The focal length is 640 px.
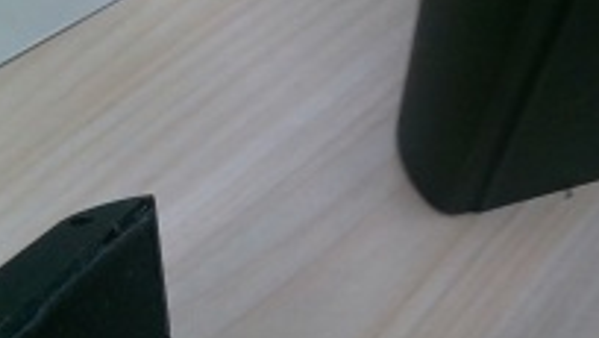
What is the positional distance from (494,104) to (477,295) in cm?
5.2

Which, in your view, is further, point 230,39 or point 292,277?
point 230,39

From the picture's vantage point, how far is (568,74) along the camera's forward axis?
0.12 m

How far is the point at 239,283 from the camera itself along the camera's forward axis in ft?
0.51

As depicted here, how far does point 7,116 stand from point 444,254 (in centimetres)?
12.1

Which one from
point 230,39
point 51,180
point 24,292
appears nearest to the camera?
point 24,292

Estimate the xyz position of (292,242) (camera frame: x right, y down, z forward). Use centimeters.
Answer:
(-0.1, 1.8, 16.1)

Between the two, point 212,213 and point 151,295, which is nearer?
point 151,295

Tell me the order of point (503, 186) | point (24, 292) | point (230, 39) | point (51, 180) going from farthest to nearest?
point (230, 39), point (51, 180), point (503, 186), point (24, 292)

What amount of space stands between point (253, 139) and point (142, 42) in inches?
1.84

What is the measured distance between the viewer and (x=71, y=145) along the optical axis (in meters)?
0.18

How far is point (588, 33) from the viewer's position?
0.11 meters

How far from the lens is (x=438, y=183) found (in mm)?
154

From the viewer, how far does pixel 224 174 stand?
0.17 metres

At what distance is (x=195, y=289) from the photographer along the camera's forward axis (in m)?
0.16

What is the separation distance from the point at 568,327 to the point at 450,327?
29 millimetres

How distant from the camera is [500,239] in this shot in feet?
0.52

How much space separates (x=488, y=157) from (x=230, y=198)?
0.07 meters

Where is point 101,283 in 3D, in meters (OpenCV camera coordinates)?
(-0.021, 0.013, 0.074)

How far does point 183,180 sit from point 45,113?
4.3cm

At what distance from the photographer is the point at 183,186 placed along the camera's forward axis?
0.17m

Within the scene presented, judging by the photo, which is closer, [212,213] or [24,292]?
[24,292]

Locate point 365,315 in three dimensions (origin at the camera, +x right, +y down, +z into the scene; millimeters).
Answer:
(16, 35, 151)
